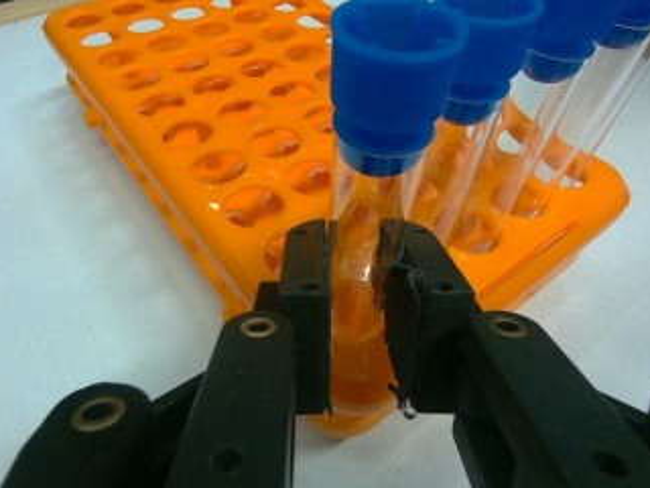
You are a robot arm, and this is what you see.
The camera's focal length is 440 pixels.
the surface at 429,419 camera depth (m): 0.141
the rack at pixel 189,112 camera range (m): 0.163
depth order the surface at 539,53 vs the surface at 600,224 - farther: surface at 600,224
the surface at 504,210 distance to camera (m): 0.124
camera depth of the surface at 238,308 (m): 0.126
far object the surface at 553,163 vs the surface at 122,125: surface at 122,125
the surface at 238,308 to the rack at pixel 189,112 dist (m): 0.081
